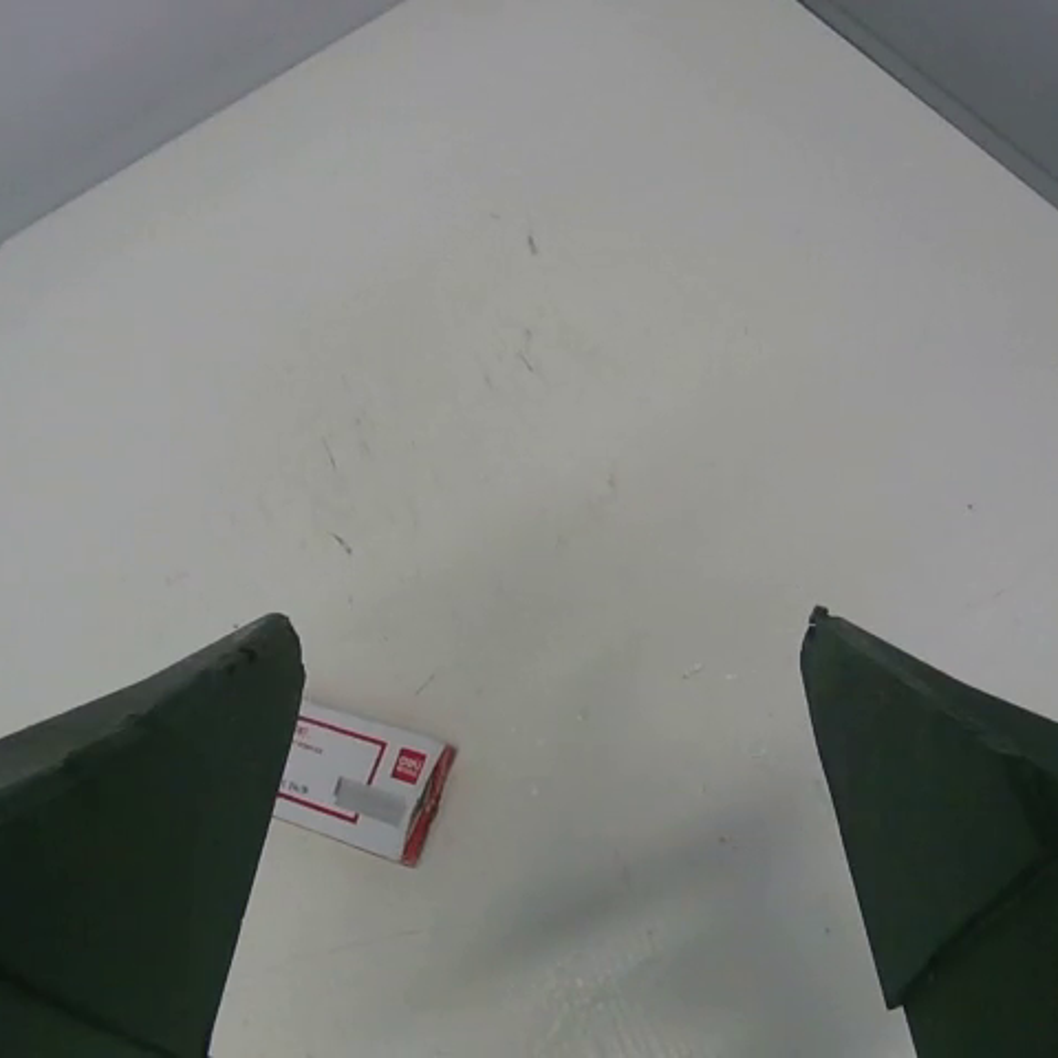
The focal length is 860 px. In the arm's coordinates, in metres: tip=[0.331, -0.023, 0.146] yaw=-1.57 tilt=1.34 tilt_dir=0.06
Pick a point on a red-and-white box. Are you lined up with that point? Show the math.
Red-and-white box: pixel (364, 781)
Going straight down, the gripper lands at: (665, 772)
Offset right in the image: about -0.094 m
Offset up in the image: about -0.002 m
Image right, in the arm's axes = (cos(yaw), sin(yaw)) = (cos(-1.57), sin(-1.57)) = (0.001, -1.000)
Image up, in the arm's axes = (-sin(yaw), cos(yaw)) = (1.000, 0.001)
Move = offset right * image right + offset up * image up = -0.094 * (0.001, -1.000) + (-0.002) * (1.000, 0.001) = (-0.002, 0.094) m
New position = tip + move = (0.331, -0.023) + (-0.002, 0.094) = (0.329, 0.071) m
Length of the move = sqrt((-0.002)^2 + 0.094^2) = 0.094 m
Lined up (within 0.02 m)? 0.094 >= 0.02, so no
